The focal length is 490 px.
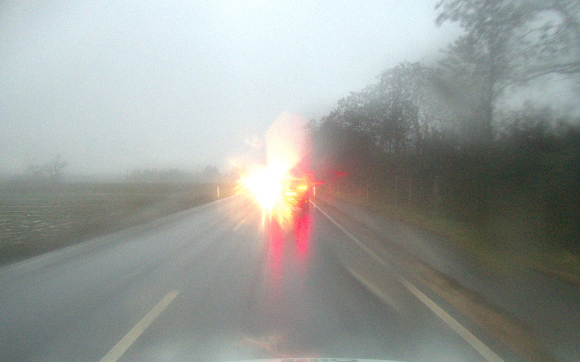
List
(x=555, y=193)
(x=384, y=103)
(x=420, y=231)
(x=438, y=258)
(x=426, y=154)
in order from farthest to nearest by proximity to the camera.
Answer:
(x=384, y=103) → (x=426, y=154) → (x=420, y=231) → (x=555, y=193) → (x=438, y=258)

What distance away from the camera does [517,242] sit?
12.8 metres

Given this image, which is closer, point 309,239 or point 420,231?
point 420,231

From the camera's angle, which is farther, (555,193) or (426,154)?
(426,154)

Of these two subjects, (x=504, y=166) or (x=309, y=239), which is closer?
(x=504, y=166)

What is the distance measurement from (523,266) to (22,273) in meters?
10.1

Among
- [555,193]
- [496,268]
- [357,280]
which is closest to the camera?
[357,280]

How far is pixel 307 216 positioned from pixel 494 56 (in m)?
10.1

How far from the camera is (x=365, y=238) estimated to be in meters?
13.1

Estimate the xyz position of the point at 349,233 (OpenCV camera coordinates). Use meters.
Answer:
(1.62, 1.58, 14.58)

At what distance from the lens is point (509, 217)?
16.8 meters

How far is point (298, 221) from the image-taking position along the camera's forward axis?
21.8 metres

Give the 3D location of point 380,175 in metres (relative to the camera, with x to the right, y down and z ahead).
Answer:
(7.07, -0.24, 40.34)

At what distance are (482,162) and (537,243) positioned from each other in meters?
8.30

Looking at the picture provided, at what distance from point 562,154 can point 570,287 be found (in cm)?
584

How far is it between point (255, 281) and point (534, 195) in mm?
11742

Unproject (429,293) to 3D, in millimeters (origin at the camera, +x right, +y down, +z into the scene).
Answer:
(1863, 1527, 6754)

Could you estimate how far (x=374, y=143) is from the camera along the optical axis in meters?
39.3

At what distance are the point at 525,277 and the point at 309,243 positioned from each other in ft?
43.0

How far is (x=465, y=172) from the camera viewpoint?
20.8m

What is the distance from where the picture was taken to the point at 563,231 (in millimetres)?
12997

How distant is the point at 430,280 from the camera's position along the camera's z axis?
8132 millimetres

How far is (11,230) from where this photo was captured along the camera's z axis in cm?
2528
